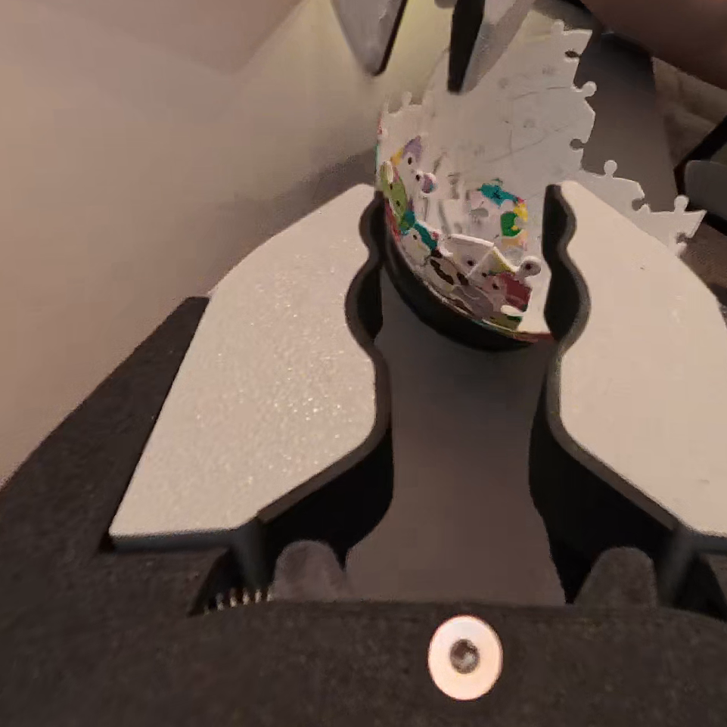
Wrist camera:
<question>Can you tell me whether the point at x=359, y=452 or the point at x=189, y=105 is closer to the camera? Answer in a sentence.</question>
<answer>Comparing the point at x=359, y=452 and the point at x=189, y=105, the smaller distance from the camera belongs to the point at x=359, y=452.</answer>
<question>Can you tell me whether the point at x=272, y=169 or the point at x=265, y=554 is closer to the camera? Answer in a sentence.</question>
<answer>Comparing the point at x=272, y=169 and the point at x=265, y=554, the smaller distance from the camera belongs to the point at x=265, y=554.</answer>
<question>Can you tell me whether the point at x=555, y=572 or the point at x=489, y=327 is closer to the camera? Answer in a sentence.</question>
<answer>Comparing the point at x=555, y=572 and the point at x=489, y=327, the smaller distance from the camera belongs to the point at x=489, y=327.</answer>
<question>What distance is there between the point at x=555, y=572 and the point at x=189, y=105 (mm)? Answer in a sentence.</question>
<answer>The distance separating the point at x=555, y=572 and the point at x=189, y=105 is roughly 225 millimeters.</answer>
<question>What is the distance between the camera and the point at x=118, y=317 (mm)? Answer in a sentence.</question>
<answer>Measured from the camera, the point at x=118, y=317 is 212 millimeters away.</answer>
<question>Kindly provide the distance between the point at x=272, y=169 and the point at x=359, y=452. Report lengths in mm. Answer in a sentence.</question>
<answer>A straight line from the point at x=272, y=169 to the point at x=359, y=452 would be 198 millimeters long.</answer>
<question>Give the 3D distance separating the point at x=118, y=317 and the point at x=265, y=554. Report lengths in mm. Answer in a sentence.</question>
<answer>Between the point at x=118, y=317 and the point at x=265, y=554, the distance is 159 millimeters.</answer>
